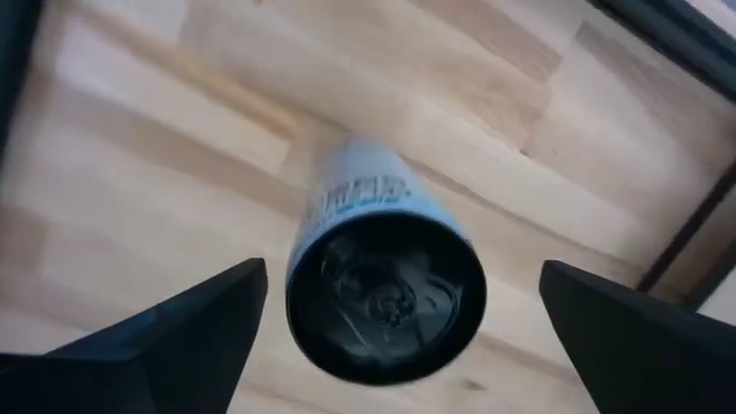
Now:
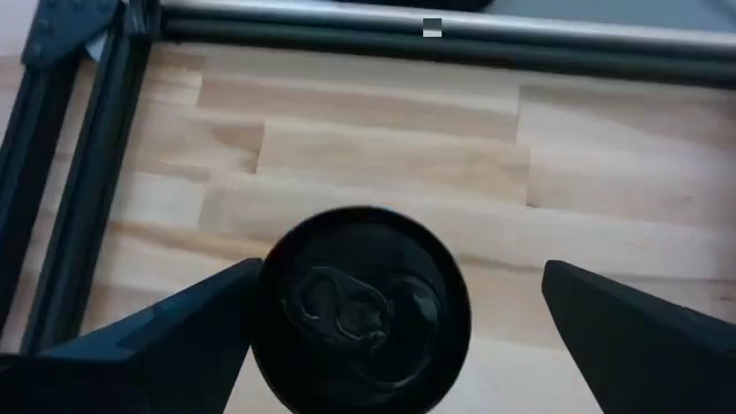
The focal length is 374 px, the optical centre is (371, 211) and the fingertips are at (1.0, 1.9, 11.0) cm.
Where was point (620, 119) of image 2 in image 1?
[641, 98]
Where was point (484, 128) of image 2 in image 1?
[524, 56]
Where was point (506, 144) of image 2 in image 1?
[534, 82]
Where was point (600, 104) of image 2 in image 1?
[634, 75]
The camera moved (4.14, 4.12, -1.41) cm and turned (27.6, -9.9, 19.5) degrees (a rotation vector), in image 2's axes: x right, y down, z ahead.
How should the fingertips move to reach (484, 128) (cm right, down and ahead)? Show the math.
Match in image 1: (524, 56)
Lens distortion: small
With the camera's turn undone = (524, 56) rotated by (-27.6, 9.9, -19.5) degrees = (553, 186)
Parallax in x = 553 − 484 = 69 px
Pixels from centre = 553 − 371 = 182 px
Depth = (focal length × move right − pixels from centre × move ahead) / parallax = (374 × 4.14 − 182 × (-1.41)) / 69 = (1548.36 − (-256.62)) / 69 = 1804.98 / 69 = 26.2 cm
Right of the camera = (x − centre x) × depth / focal length = (484 − 371) × 26.2 / 374 = 7.9 cm
Down from the camera = (y − centre y) × depth / focal length = (128 − 211) × 26.2 / 374 = -5.8 cm
Offset = (right, down, depth) − fingertips = (7.9, -5.8, 26.2) − (1.0, 1.9, 11.0) = (6.9, -7.7, 15.2) cm
If I closed now, would that point be between the fingertips? no
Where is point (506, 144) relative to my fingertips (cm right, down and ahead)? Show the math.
Match in image 1: (534, 82)
Lens distortion: small
With the camera's turn undone = (534, 82) rotated by (-27.6, 9.9, -19.5) degrees = (576, 204)
Parallax in x = 576 − 506 = 70 px
Pixels from centre = 576 − 371 = 205 px
Depth = (focal length × move right − pixels from centre × move ahead) / parallax = (374 × 4.14 − 205 × (-1.41)) / 70 = (1548.36 − (-289.05)) / 70 = 1837.41 / 70 = 26.2 cm
Right of the camera = (x − centre x) × depth / focal length = (506 − 371) × 26.2 / 374 = 9.5 cm
Down from the camera = (y − centre y) × depth / focal length = (144 − 211) × 26.2 / 374 = -4.7 cm
Offset = (right, down, depth) − fingertips = (9.5, -4.7, 26.2) − (1.0, 1.9, 11.0) = (8.5, -6.6, 15.2) cm
If I closed now, would that point be between the fingertips? no
